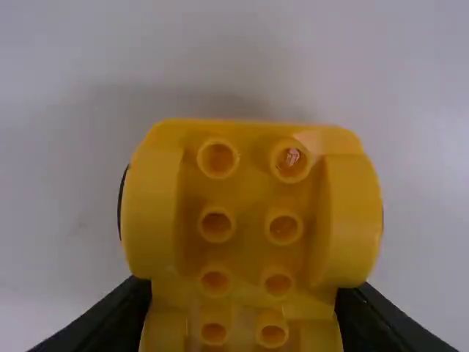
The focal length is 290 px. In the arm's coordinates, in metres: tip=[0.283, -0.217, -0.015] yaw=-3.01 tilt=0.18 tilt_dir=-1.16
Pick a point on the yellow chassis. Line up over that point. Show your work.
Yellow chassis: at (250, 192)
Spot straight below the gripper: (242, 282)
Offset right in the image ≈ 0.003 m
Offset up in the image ≈ 0.038 m
Image right, in the arm's axes = (cos(yaw), sin(yaw)) = (cos(-3.01), sin(-3.01)) = (-0.991, -0.131)
Image up, in the arm's axes = (-sin(yaw), cos(yaw)) = (0.131, -0.991)
Move = offset right · image right + offset up · image up = 0.003 · (-0.991, -0.131) + 0.038 · (0.131, -0.991) = (0.002, -0.038) m
Target = tip + move = (0.283, -0.217) + (0.002, -0.038) = (0.285, -0.255) m
Length of the move = √(0.002² + (-0.038)²) = 0.038 m
Lined up before moving (within 0.02 m)? 0.038 ≥ 0.02, so no
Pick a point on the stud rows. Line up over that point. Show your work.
Stud rows: at (216, 226)
Spot straight below the gripper: (242, 282)
Offset right in the image ≈ -0.005 m
Offset up in the image ≈ 0.030 m
Image right, in the arm's axes = (cos(yaw), sin(yaw)) = (cos(-3.01), sin(-3.01)) = (-0.991, -0.131)
Image up, in the arm's axes = (-sin(yaw), cos(yaw)) = (0.131, -0.991)
Move = offset right · image right + offset up · image up = -0.005 · (-0.991, -0.131) + 0.030 · (0.131, -0.991) = (0.009, -0.029) m
Target = tip + move = (0.283, -0.217) + (0.009, -0.029) = (0.292, -0.246) m
Length of the move = √(0.009² + (-0.029)²) = 0.030 m
Lined up before moving (within 0.02 m)? 0.030 ≥ 0.02, so no
